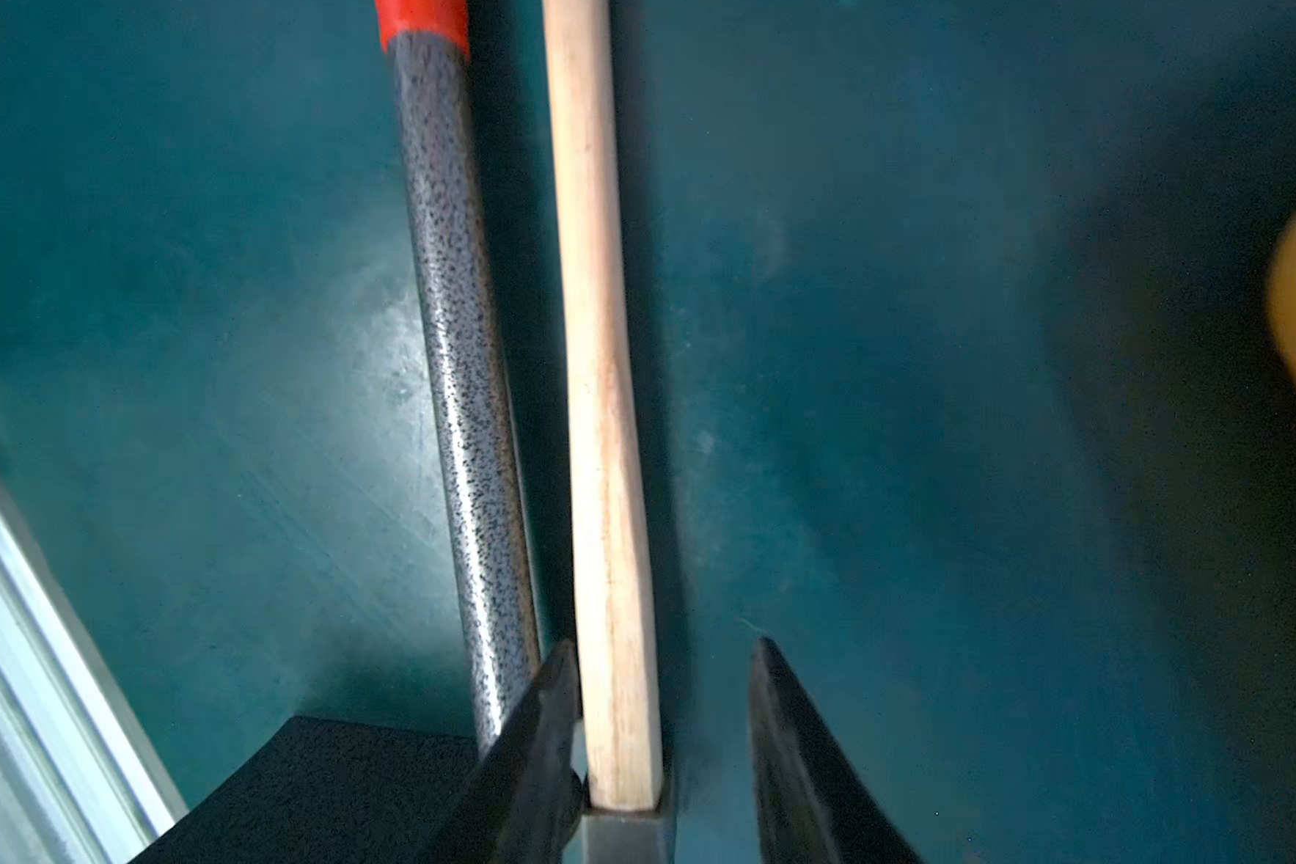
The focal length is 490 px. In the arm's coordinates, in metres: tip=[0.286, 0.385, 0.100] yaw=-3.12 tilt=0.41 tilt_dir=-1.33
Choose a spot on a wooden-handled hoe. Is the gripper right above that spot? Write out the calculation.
Wooden-handled hoe: at (603, 410)
Spot straight below the gripper: (672, 547)
Offset right in the picture ≈ -0.020 m
Offset up in the picture ≈ 0.047 m
Picture right, in the arm's axes = (cos(yaw), sin(yaw)) = (cos(-3.12), sin(-3.12)) = (-1.000, -0.022)
Picture up, in the arm's axes = (-sin(yaw), cos(yaw)) = (0.022, -1.000)
Move = offset right × picture right + offset up × picture up = -0.020 × (-1.000, -0.022) + 0.047 × (0.022, -1.000) = (0.021, -0.047) m
Goal = tip + move = (0.286, 0.385) + (0.021, -0.047) = (0.307, 0.338) m
Distance to move = √(0.021² + (-0.047)²) = 0.051 m
Lined up (within 0.02 m)? 0.051 ≥ 0.02, so no
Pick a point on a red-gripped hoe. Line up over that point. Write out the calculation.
Red-gripped hoe: at (464, 380)
Spot straight below the gripper: (672, 547)
Offset right in the picture ≈ -0.063 m
Offset up in the picture ≈ 0.055 m
Picture right, in the arm's axes = (cos(yaw), sin(yaw)) = (cos(-3.12), sin(-3.12)) = (-1.000, -0.022)
Picture up, in the arm's axes = (-sin(yaw), cos(yaw)) = (0.022, -1.000)
Move = offset right × picture right + offset up × picture up = -0.063 × (-1.000, -0.022) + 0.055 × (0.022, -1.000) = (0.064, -0.054) m
Goal = tip + move = (0.286, 0.385) + (0.064, -0.054) = (0.350, 0.331) m
Distance to move = √(0.064² + (-0.054)²) = 0.084 m
Lined up to begin with (within 0.02 m)? 0.084 ≥ 0.02, so no
